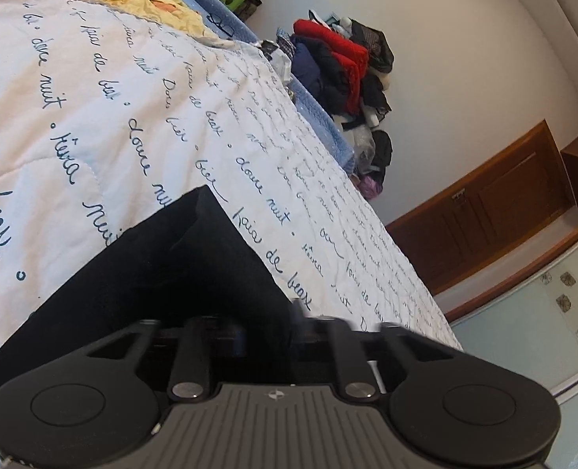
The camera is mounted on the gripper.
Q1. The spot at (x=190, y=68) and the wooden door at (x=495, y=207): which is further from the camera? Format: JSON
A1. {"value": "wooden door at (x=495, y=207)"}

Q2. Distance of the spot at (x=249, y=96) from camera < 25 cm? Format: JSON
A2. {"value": false}

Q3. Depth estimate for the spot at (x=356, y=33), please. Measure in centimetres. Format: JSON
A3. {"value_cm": 154.7}

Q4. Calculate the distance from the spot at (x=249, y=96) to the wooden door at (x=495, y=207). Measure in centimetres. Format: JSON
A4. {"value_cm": 252.3}

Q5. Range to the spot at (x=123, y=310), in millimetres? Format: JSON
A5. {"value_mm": 130}

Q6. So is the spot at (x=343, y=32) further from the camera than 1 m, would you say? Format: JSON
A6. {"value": true}

